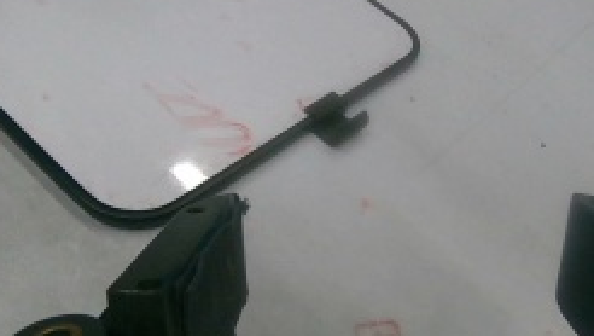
What depth would a depth sensor at the camera report for the small black clip at pixel (336, 117), in centimeters? Reply in plain English.
About 19.7 cm from the camera.
is the spot at (121, 230) more distant from the lens than the spot at (32, 61)
No.
Give the depth of the spot at (549, 1) relative to the camera. Report lengths in centimeters. Reply in plain English.
That's 29.5 cm.
Between the spot at (501, 73) and the spot at (134, 71), which is at greater depth? Reply in plain English.
Farther: the spot at (501, 73)
Would you say the spot at (131, 177) lies more than 10 cm from where the camera is?
Yes.
Checking: how far is the spot at (44, 114) from my camera right now, in centimeters? Reply in plain English.
Somewhere near 17.6 cm.
